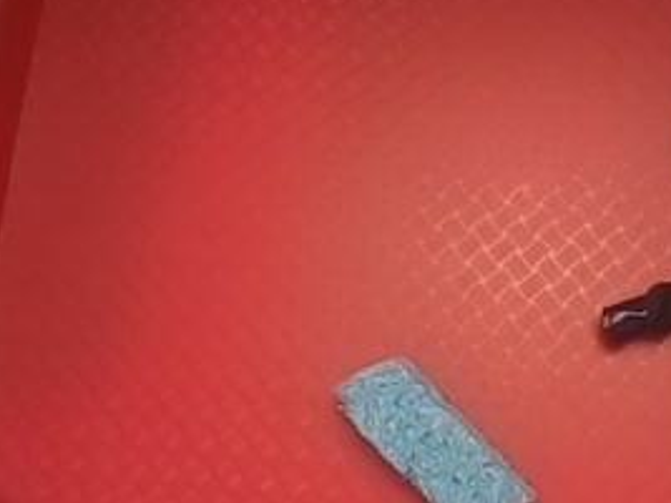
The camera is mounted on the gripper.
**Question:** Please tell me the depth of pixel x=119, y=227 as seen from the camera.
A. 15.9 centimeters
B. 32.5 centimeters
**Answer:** B

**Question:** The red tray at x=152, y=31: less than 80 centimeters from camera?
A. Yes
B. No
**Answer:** A

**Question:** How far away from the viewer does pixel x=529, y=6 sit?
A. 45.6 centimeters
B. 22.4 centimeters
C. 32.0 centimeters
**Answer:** C

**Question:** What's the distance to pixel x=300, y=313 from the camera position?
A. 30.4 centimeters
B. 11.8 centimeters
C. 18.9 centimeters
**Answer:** A

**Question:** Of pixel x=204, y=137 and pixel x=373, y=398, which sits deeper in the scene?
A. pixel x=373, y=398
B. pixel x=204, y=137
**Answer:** B

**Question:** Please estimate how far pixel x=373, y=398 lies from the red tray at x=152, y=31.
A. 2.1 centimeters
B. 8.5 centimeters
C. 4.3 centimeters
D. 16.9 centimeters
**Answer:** D

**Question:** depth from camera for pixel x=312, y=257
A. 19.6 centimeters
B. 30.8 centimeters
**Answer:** B

